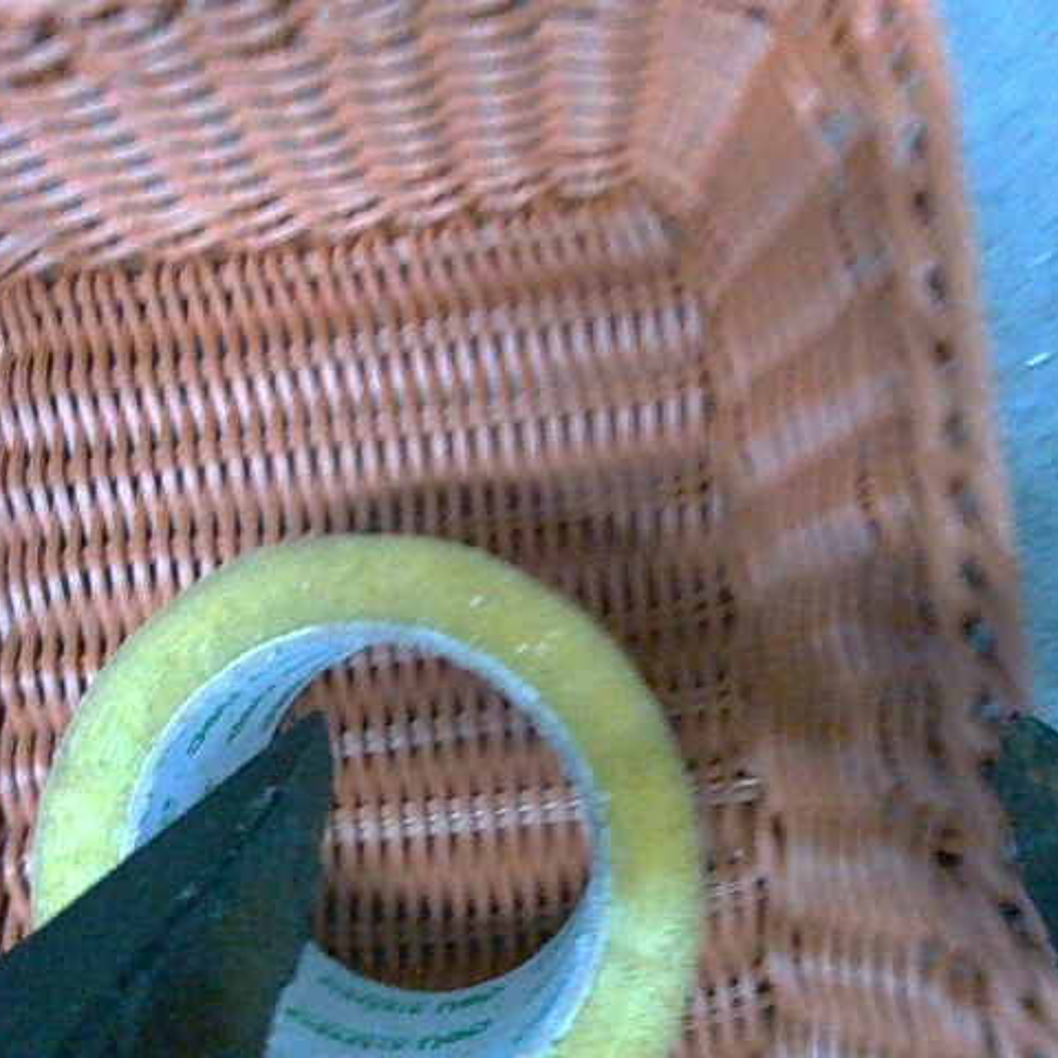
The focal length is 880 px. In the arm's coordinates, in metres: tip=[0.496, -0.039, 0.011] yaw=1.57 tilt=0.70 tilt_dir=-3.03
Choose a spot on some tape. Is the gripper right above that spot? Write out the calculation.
Tape: pixel (195, 693)
Where the gripper would land: (645, 724)
Offset right in the picture ~ -0.071 m
Offset up in the picture ~ 0.003 m
Picture right, in the arm's axes = (cos(yaw), sin(yaw)) = (cos(1.57), sin(1.57)) = (0.001, 1.000)
Picture up, in the arm's axes = (-sin(yaw), cos(yaw)) = (-1.000, 0.001)
Move = offset right * picture right + offset up * picture up = -0.071 * (0.001, 1.000) + 0.003 * (-1.000, 0.001) = (-0.003, -0.071) m
New position = tip + move = (0.496, -0.039) + (-0.003, -0.071) = (0.493, -0.110) m
Distance to move = sqrt((-0.003)**2 + (-0.071)**2) = 0.071 m
Lined up (within 0.02 m)? 0.071 >= 0.02, so no
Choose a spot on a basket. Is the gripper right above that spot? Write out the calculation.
Basket: pixel (583, 287)
Where the gripper would land: (645, 724)
Offset right in the picture ~ -0.014 m
Offset up in the picture ~ 0.093 m
Picture right, in the arm's axes = (cos(yaw), sin(yaw)) = (cos(1.57), sin(1.57)) = (0.001, 1.000)
Picture up, in the arm's axes = (-sin(yaw), cos(yaw)) = (-1.000, 0.001)
Move = offset right * picture right + offset up * picture up = -0.014 * (0.001, 1.000) + 0.093 * (-1.000, 0.001) = (-0.093, -0.014) m
New position = tip + move = (0.496, -0.039) + (-0.093, -0.014) = (0.403, -0.053) m
Distance to move = sqrt((-0.093)**2 + (-0.014)**2) = 0.094 m
Lined up (within 0.02 m)? 0.094 >= 0.02, so no
